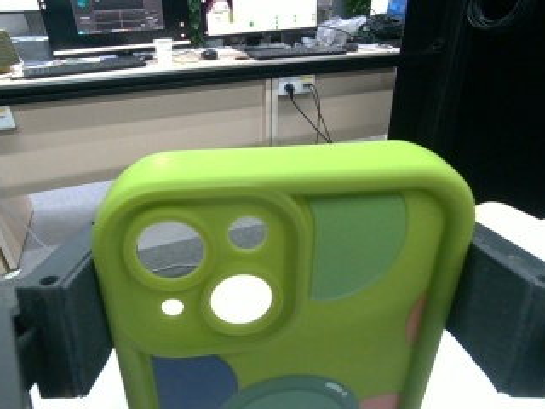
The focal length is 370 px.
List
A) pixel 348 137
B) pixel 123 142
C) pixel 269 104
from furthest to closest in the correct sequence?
pixel 348 137 → pixel 269 104 → pixel 123 142

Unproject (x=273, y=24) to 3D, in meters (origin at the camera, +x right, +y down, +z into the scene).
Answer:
(0.002, -0.876, 1.801)

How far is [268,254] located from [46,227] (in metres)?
2.093

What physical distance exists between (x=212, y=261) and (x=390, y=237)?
0.118 feet

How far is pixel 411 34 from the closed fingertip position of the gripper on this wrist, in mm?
1324

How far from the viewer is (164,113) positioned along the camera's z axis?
4.861ft

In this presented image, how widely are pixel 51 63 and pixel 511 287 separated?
5.865 feet

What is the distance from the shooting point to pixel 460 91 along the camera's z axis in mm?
1311

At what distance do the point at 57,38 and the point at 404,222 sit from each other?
74.04 inches

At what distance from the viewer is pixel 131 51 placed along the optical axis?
65.07 inches

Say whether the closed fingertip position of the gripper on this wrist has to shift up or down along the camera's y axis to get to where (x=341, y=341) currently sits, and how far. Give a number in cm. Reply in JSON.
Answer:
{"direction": "down", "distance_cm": 2.3}

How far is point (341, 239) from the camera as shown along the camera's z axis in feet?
0.243

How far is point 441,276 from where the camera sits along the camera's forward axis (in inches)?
3.17

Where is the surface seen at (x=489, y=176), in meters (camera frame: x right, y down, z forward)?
(0.741, -0.096, 1.311)

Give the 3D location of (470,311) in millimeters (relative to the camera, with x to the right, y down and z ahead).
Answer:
(42, 22, 80)

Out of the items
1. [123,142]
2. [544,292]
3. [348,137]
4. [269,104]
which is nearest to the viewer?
[544,292]

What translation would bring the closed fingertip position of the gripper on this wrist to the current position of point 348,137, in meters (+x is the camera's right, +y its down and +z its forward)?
(0.369, -0.340, 1.739)

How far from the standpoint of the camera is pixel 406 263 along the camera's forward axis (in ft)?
0.258

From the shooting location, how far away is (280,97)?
1613mm

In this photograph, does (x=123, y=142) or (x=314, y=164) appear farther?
(x=123, y=142)

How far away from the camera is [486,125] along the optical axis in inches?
50.22

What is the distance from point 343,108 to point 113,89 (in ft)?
3.728

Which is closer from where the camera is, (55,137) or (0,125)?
(0,125)

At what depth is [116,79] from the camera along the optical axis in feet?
2.977

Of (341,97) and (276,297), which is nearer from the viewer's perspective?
(276,297)

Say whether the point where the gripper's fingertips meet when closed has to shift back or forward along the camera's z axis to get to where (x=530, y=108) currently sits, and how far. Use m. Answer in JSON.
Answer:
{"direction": "forward", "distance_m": 1.028}
